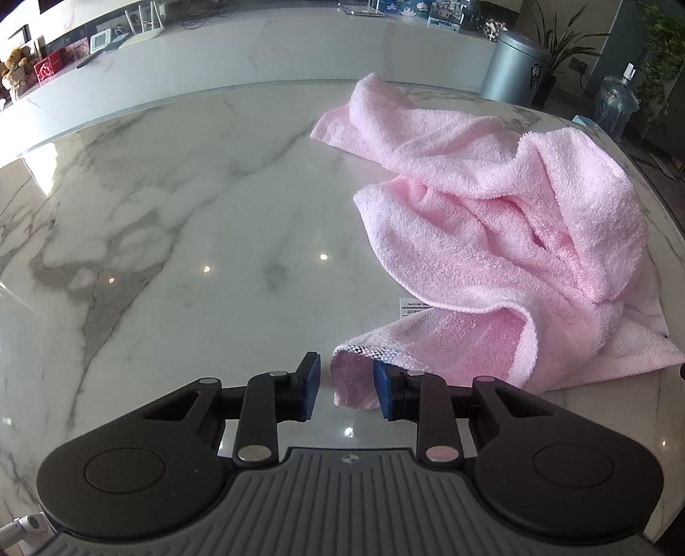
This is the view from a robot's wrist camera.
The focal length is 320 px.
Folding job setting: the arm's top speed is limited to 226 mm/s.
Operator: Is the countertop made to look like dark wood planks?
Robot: No, it's pale veined marble.
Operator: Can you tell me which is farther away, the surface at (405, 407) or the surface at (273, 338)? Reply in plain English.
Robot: Of the surface at (405, 407) and the surface at (273, 338), the more remote from the camera is the surface at (273, 338).
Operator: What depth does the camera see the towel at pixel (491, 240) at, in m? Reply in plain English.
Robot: The depth of the towel at pixel (491, 240) is 0.192 metres.
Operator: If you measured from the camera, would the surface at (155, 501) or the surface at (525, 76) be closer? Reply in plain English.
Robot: Between the surface at (155, 501) and the surface at (525, 76), the one closer to the camera is the surface at (155, 501).
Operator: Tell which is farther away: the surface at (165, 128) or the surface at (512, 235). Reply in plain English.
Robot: Between the surface at (165, 128) and the surface at (512, 235), the greater distance from the camera belongs to the surface at (165, 128).
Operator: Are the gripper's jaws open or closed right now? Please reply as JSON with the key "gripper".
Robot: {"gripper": "open"}
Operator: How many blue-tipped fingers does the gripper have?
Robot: The gripper has two blue-tipped fingers.
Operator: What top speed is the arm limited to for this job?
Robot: The arm is limited to a top speed of 226 mm/s.
